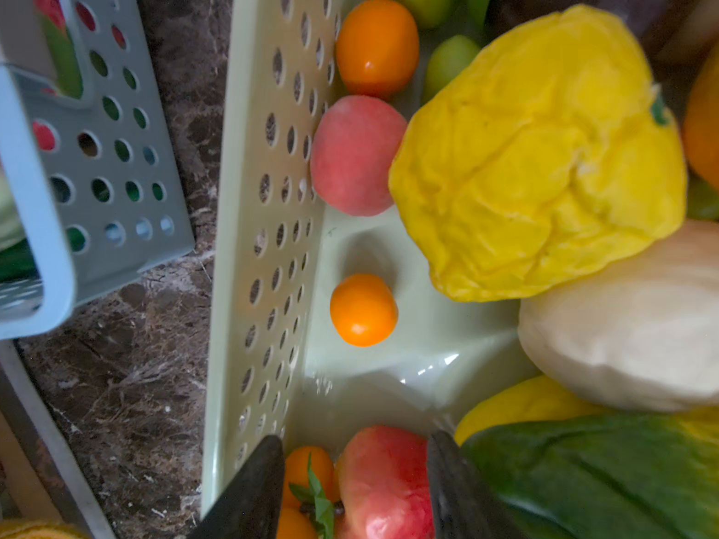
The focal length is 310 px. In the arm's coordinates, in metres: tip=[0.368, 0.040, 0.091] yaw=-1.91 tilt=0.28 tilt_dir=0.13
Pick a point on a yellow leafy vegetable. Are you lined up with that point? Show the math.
Yellow leafy vegetable: pixel (539, 177)
Where the gripper would land: (371, 339)
Offset right in the image: about 0.040 m
Offset up in the image: about 0.075 m
Image right, in the arm's axes = (cos(yaw), sin(yaw)) = (cos(-1.91), sin(-1.91)) = (-0.333, -0.943)
Image up, in the arm's axes = (-sin(yaw), cos(yaw)) = (0.943, -0.333)
Move = offset right * image right + offset up * image up = 0.040 * (-0.333, -0.943) + 0.075 * (0.943, -0.333) = (0.057, -0.063) m
Target = tip + move = (0.368, 0.040) + (0.057, -0.063) = (0.425, -0.023) m
Distance to move = sqrt(0.057^2 + (-0.063)^2) = 0.085 m
Lined up (within 0.02 m)? 0.085 >= 0.02, so no
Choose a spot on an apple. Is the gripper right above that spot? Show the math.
Apple: pixel (385, 522)
Where the gripper would land: (371, 339)
Offset right in the image: about 0.010 m
Offset up in the image: about -0.058 m
Image right, in the arm's axes = (cos(yaw), sin(yaw)) = (cos(-1.91), sin(-1.91)) = (-0.333, -0.943)
Image up, in the arm's axes = (-sin(yaw), cos(yaw)) = (0.943, -0.333)
Move = offset right * image right + offset up * image up = 0.010 * (-0.333, -0.943) + (-0.058) * (0.943, -0.333) = (-0.058, 0.010) m
Target = tip + move = (0.368, 0.040) + (-0.058, 0.010) = (0.310, 0.050) m
Distance to move = sqrt((-0.058)^2 + 0.010^2) = 0.059 m
Lined up (within 0.02 m)? 0.059 >= 0.02, so no
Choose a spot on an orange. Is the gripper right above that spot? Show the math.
Orange: pixel (376, 47)
Where the gripper would land: (371, 339)
Offset right in the image: about 0.002 m
Offset up in the image: about 0.121 m
Image right, in the arm's axes = (cos(yaw), sin(yaw)) = (cos(-1.91), sin(-1.91)) = (-0.333, -0.943)
Image up, in the arm's axes = (-sin(yaw), cos(yaw)) = (0.943, -0.333)
Move = offset right * image right + offset up * image up = 0.002 * (-0.333, -0.943) + 0.121 * (0.943, -0.333) = (0.113, -0.042) m
Target = tip + move = (0.368, 0.040) + (0.113, -0.042) = (0.481, -0.002) m
Distance to move = sqrt(0.113^2 + (-0.042)^2) = 0.121 m
Lined up (within 0.02 m)? 0.121 >= 0.02, so no
